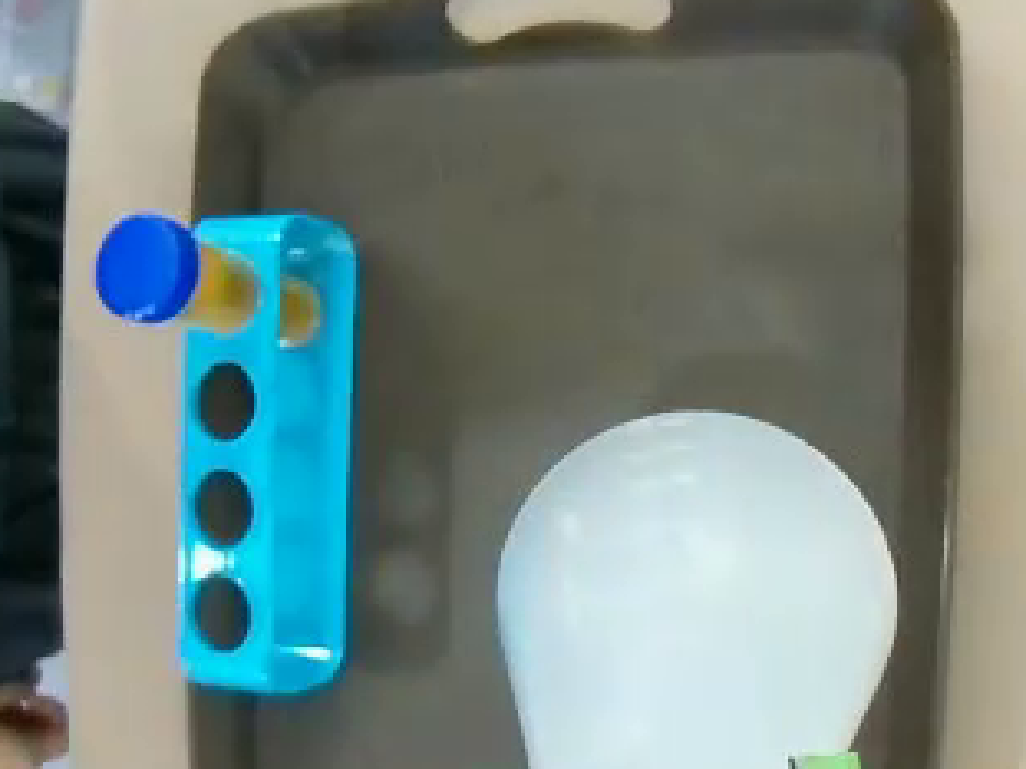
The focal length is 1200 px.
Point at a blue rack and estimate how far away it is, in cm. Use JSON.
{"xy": [295, 503], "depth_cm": 42.6}
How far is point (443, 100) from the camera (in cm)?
44.2
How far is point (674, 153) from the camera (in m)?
0.417
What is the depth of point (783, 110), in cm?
40.4
